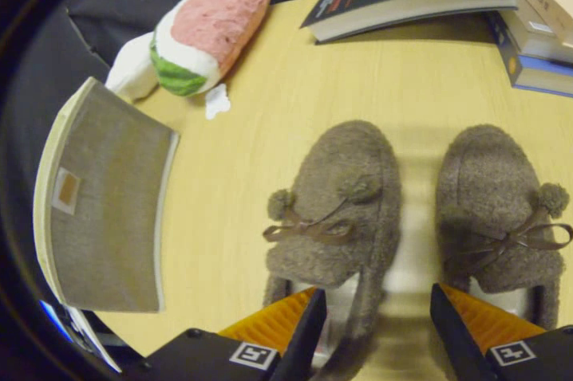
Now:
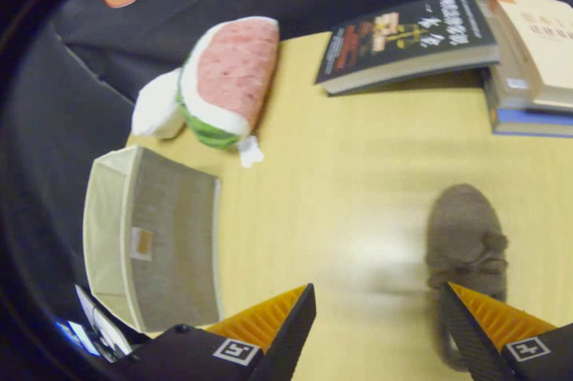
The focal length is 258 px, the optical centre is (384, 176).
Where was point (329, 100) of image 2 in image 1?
[316, 48]
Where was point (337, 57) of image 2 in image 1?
[330, 4]
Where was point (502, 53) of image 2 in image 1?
[518, 1]
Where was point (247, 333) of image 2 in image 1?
on the gripper
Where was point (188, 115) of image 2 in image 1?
[156, 57]
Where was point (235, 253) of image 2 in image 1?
[180, 224]
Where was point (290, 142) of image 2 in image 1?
[262, 90]
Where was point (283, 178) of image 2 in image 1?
[247, 130]
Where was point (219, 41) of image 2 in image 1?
out of view
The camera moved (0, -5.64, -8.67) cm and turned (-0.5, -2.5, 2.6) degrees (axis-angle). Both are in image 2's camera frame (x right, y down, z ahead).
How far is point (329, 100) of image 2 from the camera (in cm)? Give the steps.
In image 1: (316, 48)
Lens distortion: too large to triangulate
Depth by eye ≈ 38.5 cm
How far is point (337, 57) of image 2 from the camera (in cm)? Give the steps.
In image 1: (330, 4)
Lens distortion: too large to triangulate
Depth by eye ≈ 35.5 cm
